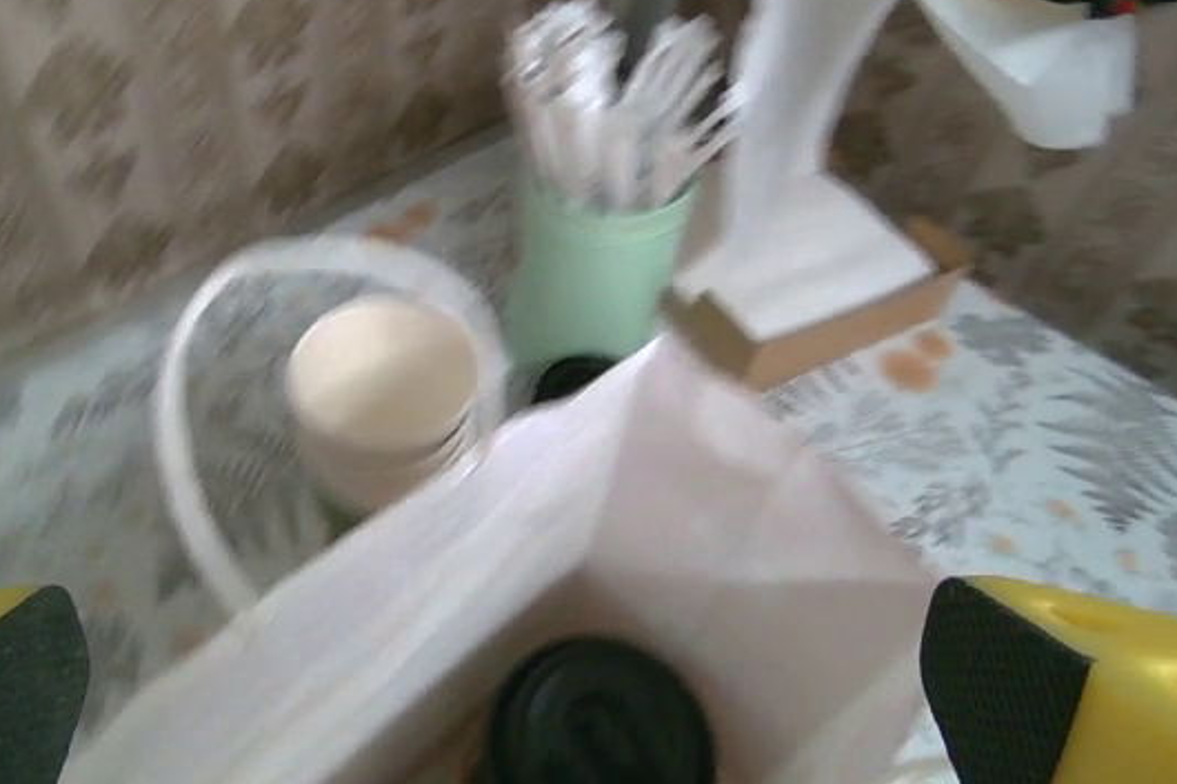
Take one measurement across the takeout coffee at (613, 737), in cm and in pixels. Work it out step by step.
True size ≈ 8.6 cm
Endpoints: (485, 737), (711, 737)
Size in the image = 711 - 485 = 226 px
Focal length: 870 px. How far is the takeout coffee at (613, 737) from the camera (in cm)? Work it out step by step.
Depth = focal length · true size / size in the image = 870 · 8.6 / 226 = 33.1 cm
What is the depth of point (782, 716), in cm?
30.9
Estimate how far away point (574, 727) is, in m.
0.322
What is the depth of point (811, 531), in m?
0.260
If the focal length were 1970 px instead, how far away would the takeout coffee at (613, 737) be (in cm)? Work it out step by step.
Depth = focal length · true size / size in the image = 1970 · 8.6 / 226 = 75.0 cm
